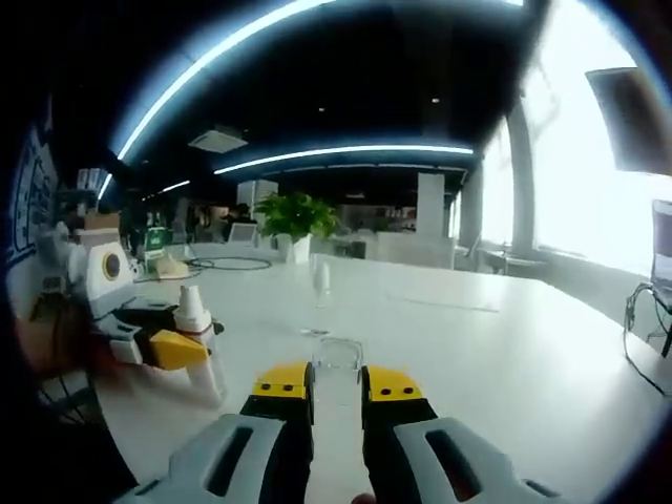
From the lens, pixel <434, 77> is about 171 cm away.
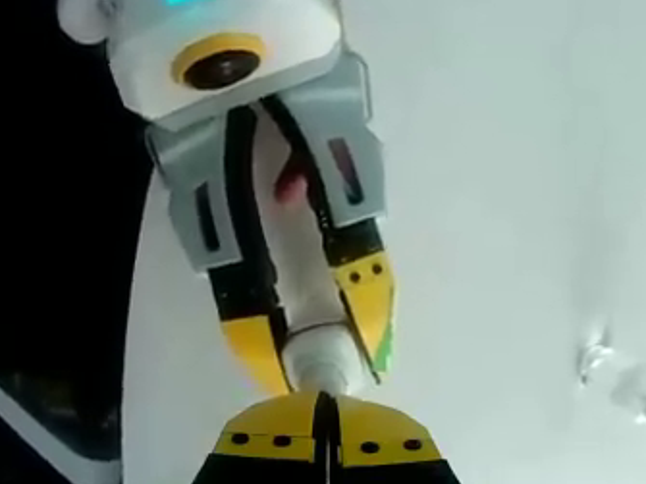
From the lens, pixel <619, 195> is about 23 cm away.
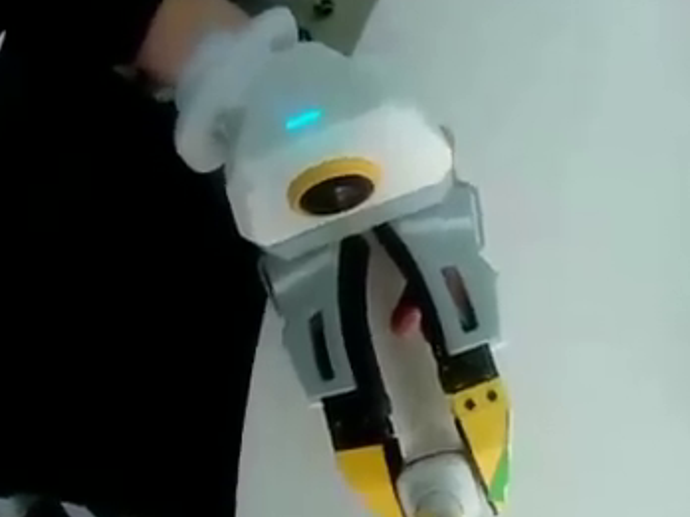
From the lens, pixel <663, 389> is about 19 cm away.
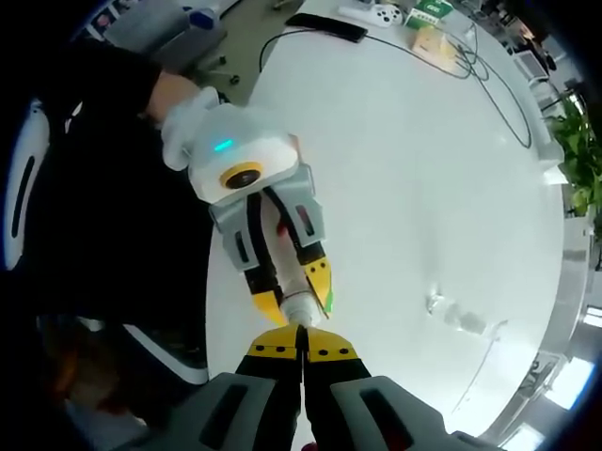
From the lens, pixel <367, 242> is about 24 cm away.
